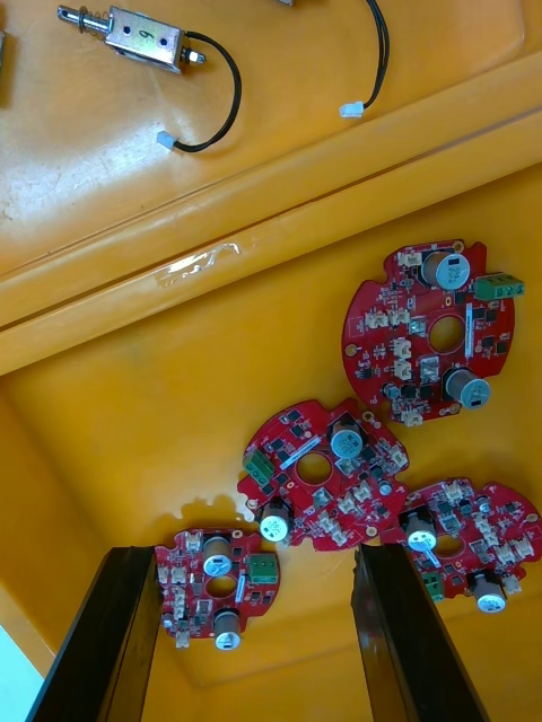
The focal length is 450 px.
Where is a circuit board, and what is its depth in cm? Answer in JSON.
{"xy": [356, 500], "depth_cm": 24.6}
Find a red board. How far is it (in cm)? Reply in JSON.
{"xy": [508, 517], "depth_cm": 24.8}
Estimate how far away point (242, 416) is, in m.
0.244
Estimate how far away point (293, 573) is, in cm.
28.1
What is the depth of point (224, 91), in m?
0.193
